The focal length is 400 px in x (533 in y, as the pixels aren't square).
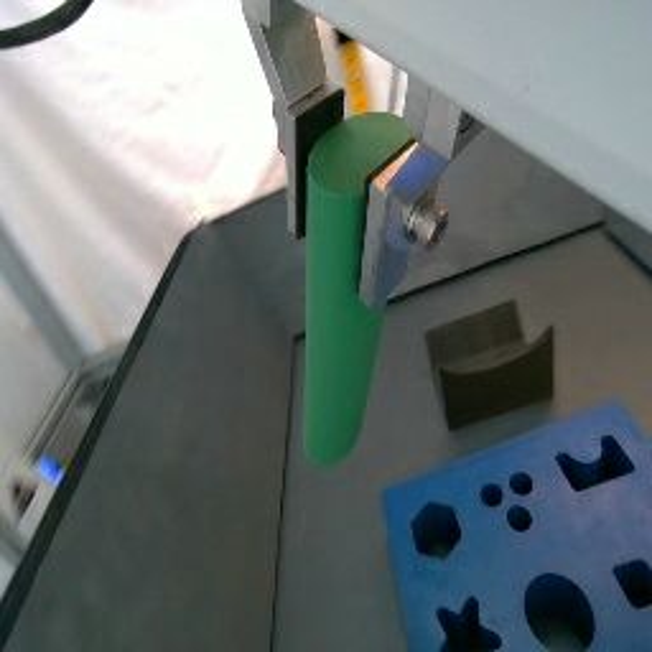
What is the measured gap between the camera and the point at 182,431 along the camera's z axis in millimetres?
459

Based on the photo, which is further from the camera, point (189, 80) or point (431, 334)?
point (189, 80)

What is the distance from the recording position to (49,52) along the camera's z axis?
27.89 inches

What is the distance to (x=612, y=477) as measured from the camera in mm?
354

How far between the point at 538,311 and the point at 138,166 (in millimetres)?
733

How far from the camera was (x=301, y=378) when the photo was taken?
622mm

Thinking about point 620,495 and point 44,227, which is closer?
point 620,495

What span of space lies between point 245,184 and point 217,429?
1.424 ft

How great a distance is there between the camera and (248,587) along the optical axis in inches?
15.76

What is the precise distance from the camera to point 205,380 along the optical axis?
20.50 inches

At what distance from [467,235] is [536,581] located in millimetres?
432

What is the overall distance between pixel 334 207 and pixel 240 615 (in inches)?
14.17

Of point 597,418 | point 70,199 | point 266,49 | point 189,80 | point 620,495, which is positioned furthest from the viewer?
point 70,199

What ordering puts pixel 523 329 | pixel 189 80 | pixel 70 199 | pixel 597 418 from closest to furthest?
pixel 597 418
pixel 523 329
pixel 189 80
pixel 70 199

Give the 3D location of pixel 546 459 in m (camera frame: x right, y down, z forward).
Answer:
(0.203, 0.087, 0.352)

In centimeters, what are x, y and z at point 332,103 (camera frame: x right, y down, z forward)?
(0.5, -5.6, 13.1)

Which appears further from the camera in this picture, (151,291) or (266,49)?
(151,291)

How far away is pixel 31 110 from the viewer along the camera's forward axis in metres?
0.743

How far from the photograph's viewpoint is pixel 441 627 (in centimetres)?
30.0

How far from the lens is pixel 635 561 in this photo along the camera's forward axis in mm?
284

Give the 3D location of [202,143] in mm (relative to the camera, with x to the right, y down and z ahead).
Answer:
(-224, -268, 767)

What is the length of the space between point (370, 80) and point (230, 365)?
0.471m

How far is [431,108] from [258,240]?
0.646m
